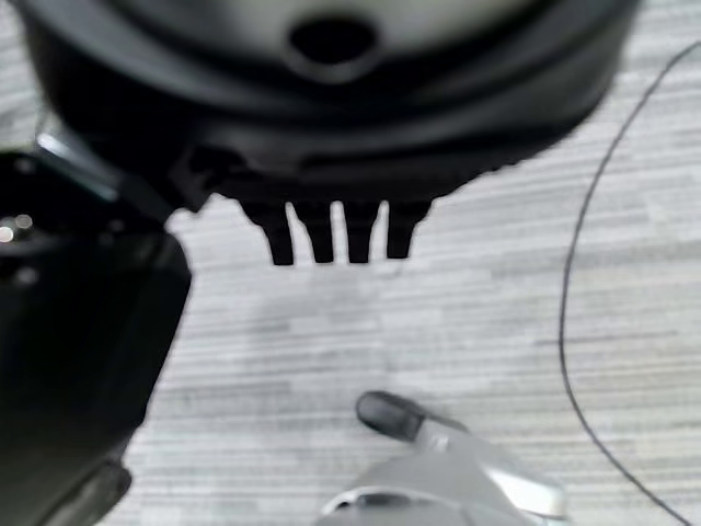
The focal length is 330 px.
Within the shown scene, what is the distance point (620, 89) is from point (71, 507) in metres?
0.919

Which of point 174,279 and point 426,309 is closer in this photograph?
point 174,279

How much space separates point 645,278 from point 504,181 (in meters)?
0.288

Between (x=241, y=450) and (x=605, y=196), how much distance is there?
81.2 centimetres

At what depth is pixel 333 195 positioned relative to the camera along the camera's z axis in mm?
85

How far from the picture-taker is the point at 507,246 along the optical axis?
0.612 m

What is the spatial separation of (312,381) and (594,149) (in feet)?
2.257

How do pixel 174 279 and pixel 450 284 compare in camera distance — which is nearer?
pixel 174 279

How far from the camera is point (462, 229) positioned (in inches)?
24.85

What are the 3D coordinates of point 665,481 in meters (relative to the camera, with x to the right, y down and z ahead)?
(0.493, 0.320, 0.510)

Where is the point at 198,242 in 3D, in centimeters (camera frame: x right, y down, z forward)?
(-33.1, -7.3, 72.9)

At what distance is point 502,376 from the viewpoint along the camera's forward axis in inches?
22.63

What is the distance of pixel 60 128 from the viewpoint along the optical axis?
6.4 centimetres

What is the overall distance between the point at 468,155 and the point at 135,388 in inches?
3.67

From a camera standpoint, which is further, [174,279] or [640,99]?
[640,99]

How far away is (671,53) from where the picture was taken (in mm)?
636

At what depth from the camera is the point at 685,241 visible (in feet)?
1.853

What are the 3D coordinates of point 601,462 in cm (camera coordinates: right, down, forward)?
(40.4, 29.9, 53.2)

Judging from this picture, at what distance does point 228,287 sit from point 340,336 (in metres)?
0.260

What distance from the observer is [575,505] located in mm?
526

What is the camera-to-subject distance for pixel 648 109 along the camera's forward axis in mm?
620
